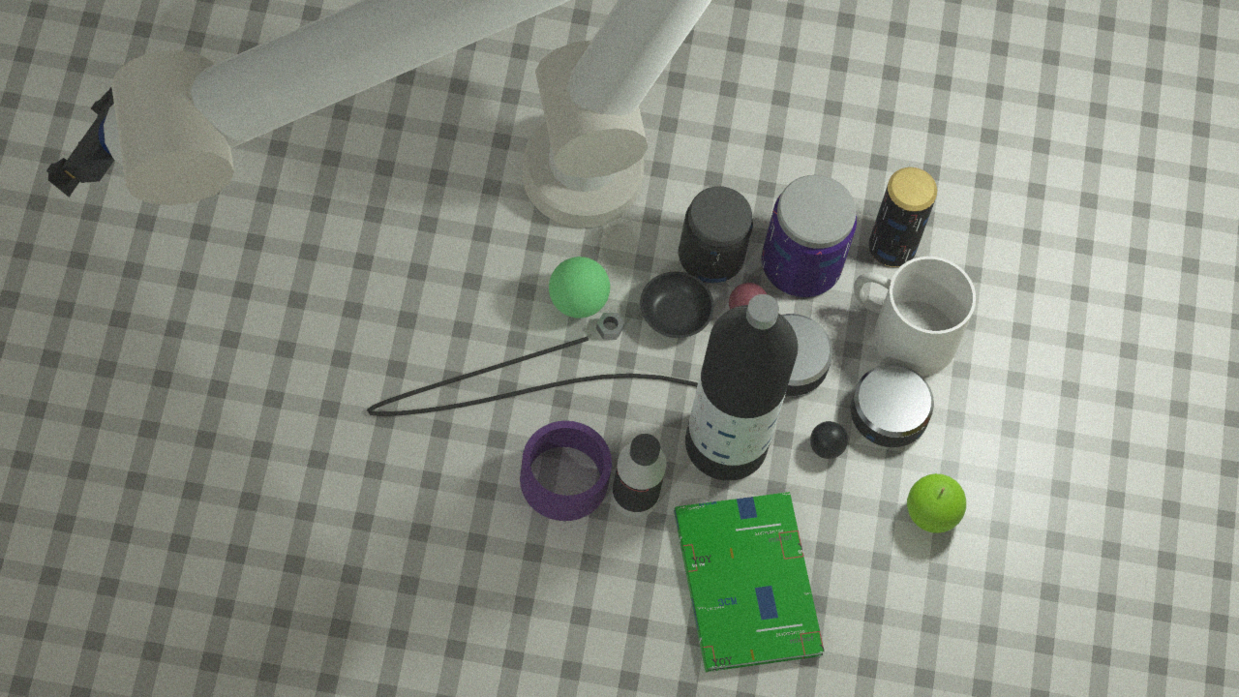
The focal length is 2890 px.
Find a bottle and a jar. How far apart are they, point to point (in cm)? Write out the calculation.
Bottle: pixel (639, 476), depth: about 291.7 cm
Jar: pixel (809, 236), depth: about 302.3 cm
Gap across the image: about 30.4 cm
Depth gap = 302.3 - 291.7 = 10.6 cm
Distance = sqrt(gap across the image^2 + depth gap^2) = sqrt(30.4^2 + 10.6^2) = 32.2 cm
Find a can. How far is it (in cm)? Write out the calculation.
Location: (902, 216)
Edge pixels: (879, 209), (926, 224)
Span in pixels = sqrt((926 - 879)^2 + (224 - 209)^2) = 49 px
Physical span: about 5.2 cm
Distance from the camera = focal length * physical span / span in pixels = 2890 * 5.2 / 49 = 306.7 cm
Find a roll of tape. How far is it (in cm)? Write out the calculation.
Location: (575, 440)
Edge pixels: (559, 520), (572, 421)
Span in pixels = sqrt((572 - 559)^2 + (520 - 421)^2) = 100 px
Physical span: about 10.3 cm
Distance from the camera = focal length * physical span / span in pixels = 2890 * 10.3 / 100 = 297.7 cm
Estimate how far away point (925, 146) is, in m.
3.228
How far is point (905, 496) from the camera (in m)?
3.036
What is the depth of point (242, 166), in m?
3.147
